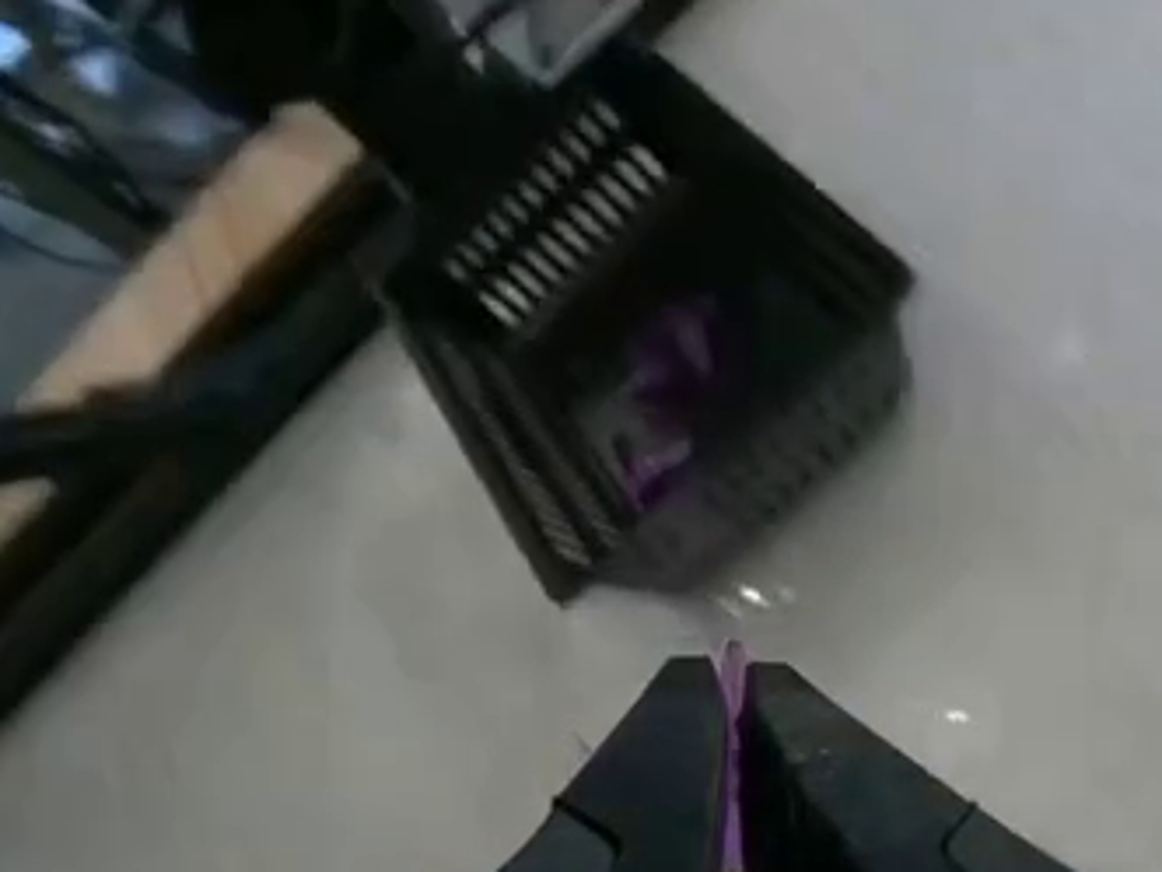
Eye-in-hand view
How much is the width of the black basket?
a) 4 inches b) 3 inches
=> a) 4 inches
